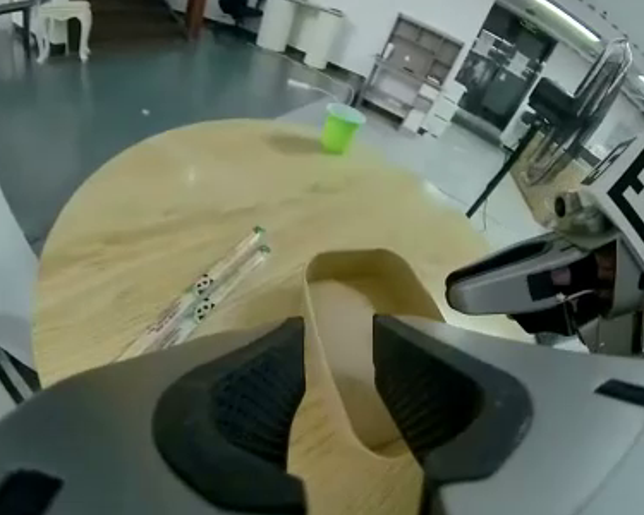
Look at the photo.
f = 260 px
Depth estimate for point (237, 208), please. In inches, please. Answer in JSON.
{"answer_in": 11.3}
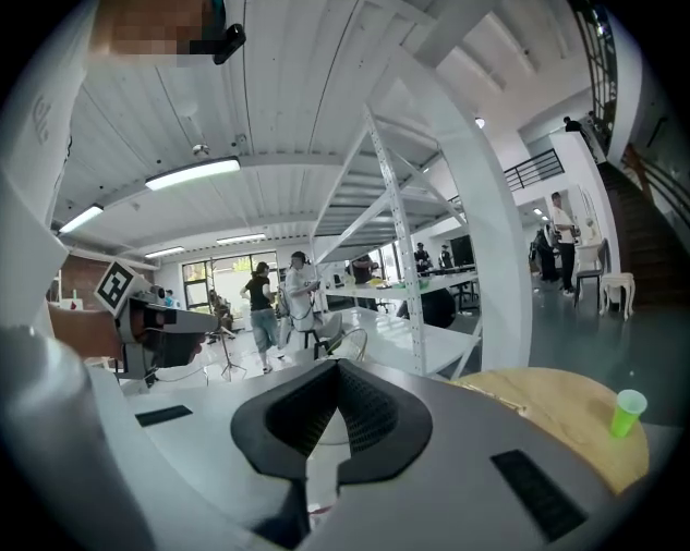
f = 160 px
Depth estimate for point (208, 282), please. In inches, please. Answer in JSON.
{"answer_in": 178.5}
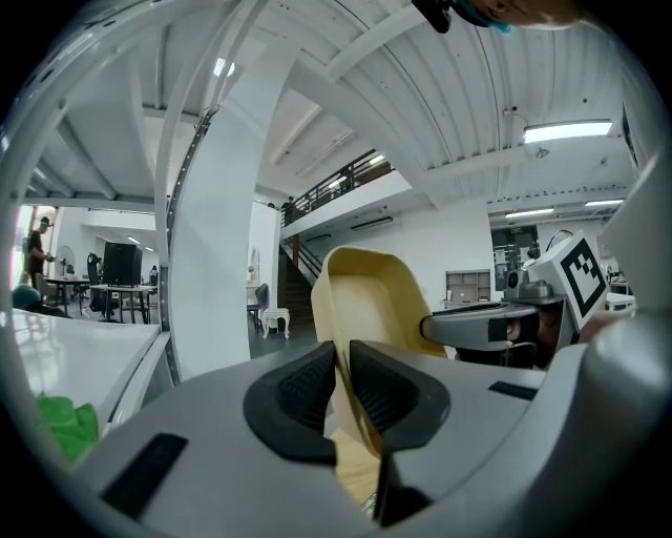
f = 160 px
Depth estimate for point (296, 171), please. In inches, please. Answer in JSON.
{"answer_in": 239.9}
